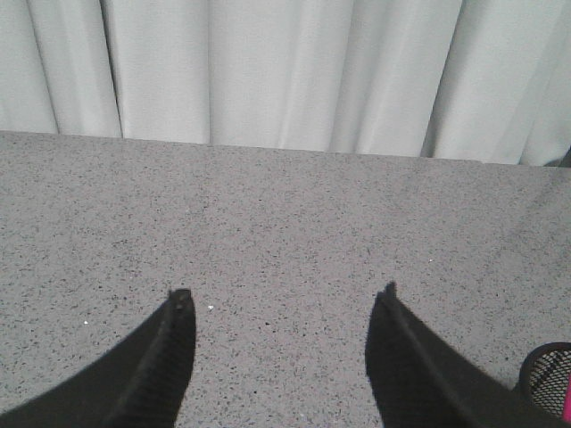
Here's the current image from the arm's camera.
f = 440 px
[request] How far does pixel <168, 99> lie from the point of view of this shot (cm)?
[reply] 52.0 cm
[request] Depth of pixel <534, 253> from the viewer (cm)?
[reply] 48.5 cm
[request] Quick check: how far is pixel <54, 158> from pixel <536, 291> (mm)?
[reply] 524 mm
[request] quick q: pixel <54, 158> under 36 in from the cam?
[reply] Yes
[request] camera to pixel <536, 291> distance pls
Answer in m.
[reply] 0.439 m
